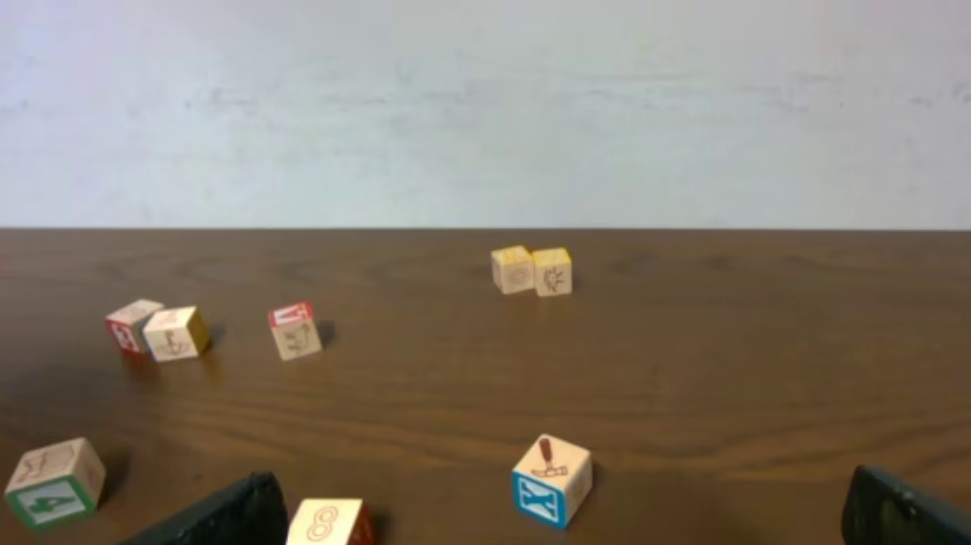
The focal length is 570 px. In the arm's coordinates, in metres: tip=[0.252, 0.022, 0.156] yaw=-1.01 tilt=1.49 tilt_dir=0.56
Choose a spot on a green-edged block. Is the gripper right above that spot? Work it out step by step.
Green-edged block: at (47, 504)
Going straight down, the gripper lands: below the image
Error right in the image ~ -0.271 m
Error up in the image ~ 0.137 m
Image right, in the arm's axes = (cos(yaw), sin(yaw)) = (cos(-1.01), sin(-1.01)) = (0.532, -0.847)
Image up, in the arm's axes = (-sin(yaw), cos(yaw)) = (0.847, 0.532)
Move = error right * image right + error up * image up = -0.271 * (0.532, -0.847) + 0.137 * (0.847, 0.532) = (-0.028, 0.302) m
Target = tip + move = (0.252, 0.022) + (-0.028, 0.302) = (0.224, 0.324) m
Length of the move = sqrt((-0.028)**2 + 0.302**2) = 0.303 m
Lined up (within 0.02 m)? 0.303 >= 0.02, so no
